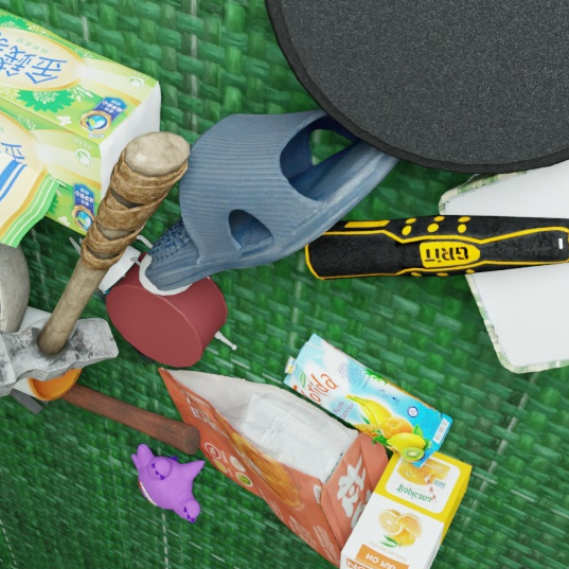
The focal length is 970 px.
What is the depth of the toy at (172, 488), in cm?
103.0
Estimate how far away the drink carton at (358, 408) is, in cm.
74.6
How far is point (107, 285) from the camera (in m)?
0.860
